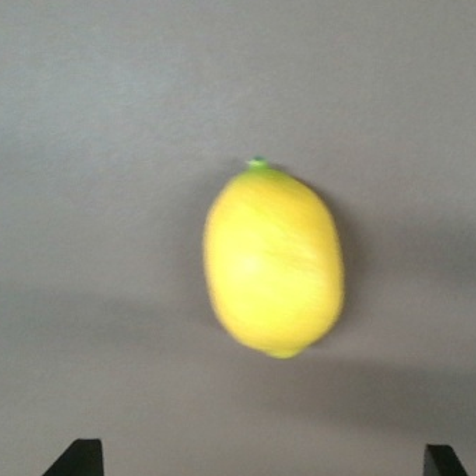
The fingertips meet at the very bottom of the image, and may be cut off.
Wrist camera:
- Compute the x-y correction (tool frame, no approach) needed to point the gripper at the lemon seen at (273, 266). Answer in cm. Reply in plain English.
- Before approaching the lemon seen at (273, 266), the arm must first move 0.0 centimetres right and 5.6 centimetres up.
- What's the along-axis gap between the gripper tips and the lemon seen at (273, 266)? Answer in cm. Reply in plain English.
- Looking down the gripper's axis, the fingertips are behind the lemon seen at (273, 266) by 6.7 centimetres.
